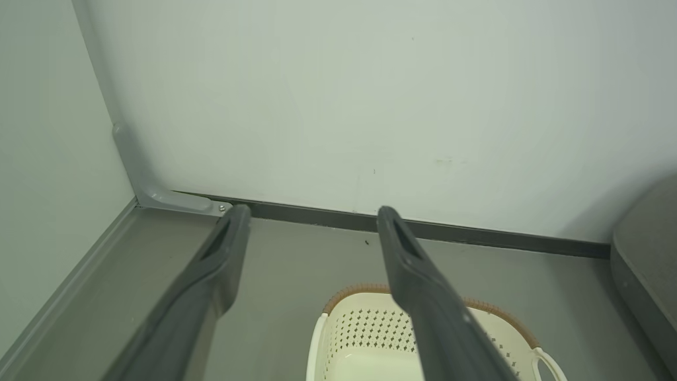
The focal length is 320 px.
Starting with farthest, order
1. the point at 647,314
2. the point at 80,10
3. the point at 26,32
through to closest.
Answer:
the point at 647,314
the point at 80,10
the point at 26,32

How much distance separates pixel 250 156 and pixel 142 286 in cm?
32.0

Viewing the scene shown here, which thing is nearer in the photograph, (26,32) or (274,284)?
(26,32)

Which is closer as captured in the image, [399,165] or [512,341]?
[512,341]

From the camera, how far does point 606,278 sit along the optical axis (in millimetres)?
716

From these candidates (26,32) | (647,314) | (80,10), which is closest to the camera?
(26,32)

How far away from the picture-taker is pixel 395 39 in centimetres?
49.9

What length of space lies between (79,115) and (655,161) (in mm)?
1002

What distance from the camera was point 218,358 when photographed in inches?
18.82

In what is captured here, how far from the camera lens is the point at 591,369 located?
552 millimetres

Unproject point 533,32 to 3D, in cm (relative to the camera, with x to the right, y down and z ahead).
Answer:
(28.4, -23.1, 48.6)

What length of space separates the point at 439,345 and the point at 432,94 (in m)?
0.535

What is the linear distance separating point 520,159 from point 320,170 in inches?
14.75

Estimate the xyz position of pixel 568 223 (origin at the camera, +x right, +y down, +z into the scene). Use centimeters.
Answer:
(49.2, 7.1, 70.7)

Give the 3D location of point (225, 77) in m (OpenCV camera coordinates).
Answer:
(-0.194, -0.194, 0.538)

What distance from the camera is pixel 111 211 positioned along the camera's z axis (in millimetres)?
561

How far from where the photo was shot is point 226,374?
461 millimetres

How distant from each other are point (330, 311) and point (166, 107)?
0.469 metres

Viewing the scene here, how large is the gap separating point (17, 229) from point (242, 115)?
376 mm

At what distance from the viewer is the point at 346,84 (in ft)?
1.775

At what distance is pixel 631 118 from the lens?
21.96 inches

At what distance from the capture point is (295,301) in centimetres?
57.6
